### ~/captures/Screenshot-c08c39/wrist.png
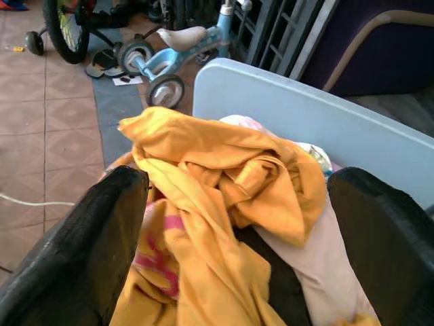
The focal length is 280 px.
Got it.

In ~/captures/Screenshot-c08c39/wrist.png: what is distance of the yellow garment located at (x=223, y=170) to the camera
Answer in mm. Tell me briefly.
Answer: Somewhere near 227 mm.
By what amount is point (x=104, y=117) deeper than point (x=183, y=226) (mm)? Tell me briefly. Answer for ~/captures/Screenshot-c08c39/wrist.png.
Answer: Estimated 925 mm.
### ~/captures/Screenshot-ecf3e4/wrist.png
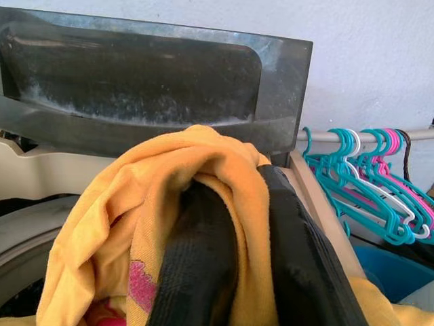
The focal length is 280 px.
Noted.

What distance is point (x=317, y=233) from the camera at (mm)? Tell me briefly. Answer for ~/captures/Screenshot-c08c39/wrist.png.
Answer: Close to 244 mm.
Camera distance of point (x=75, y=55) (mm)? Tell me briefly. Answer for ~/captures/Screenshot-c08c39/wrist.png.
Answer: It's roughly 1197 mm from the lens.
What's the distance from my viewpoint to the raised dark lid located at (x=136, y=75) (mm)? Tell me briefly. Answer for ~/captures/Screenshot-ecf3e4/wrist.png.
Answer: Roughly 345 mm from the viewpoint.
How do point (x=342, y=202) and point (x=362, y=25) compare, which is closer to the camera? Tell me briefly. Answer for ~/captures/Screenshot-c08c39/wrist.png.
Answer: Point (x=342, y=202) is nearer.
